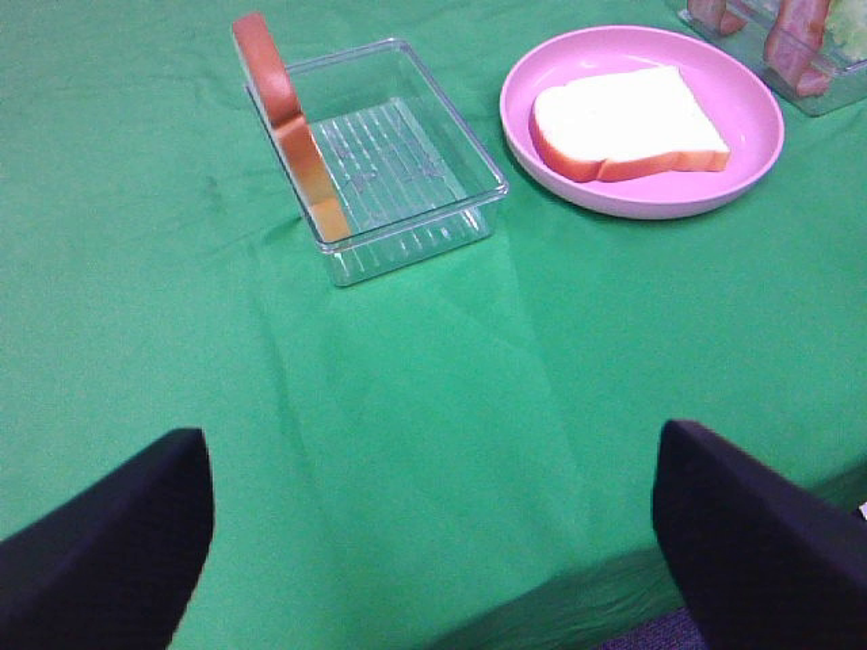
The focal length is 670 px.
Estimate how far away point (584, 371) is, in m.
0.410
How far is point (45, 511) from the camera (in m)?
0.363
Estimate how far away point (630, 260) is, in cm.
46.2
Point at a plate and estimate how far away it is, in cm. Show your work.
Location: (736, 100)
Opposite edges: (503, 122), (782, 122)
Size in the image = 782 - 503 = 279 px
Physical size: about 20.7 cm
Depth = focal length * physical size / size in the image = 670 * 20.7 / 279 = 49.7 cm
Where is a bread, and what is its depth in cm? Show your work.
Location: (621, 125)
Opposite edges: (532, 134), (705, 117)
Size in the image = sqrt((705 - 532)^2 + (134 - 117)^2) = 174 px
Physical size: about 13.3 cm
Depth = focal length * physical size / size in the image = 670 * 13.3 / 174 = 51.2 cm
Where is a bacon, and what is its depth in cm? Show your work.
Location: (795, 37)
Opposite edges: (766, 48), (820, 48)
Size in the image = 820 - 766 = 54 px
Physical size: about 4.6 cm
Depth = focal length * physical size / size in the image = 670 * 4.6 / 54 = 57.1 cm
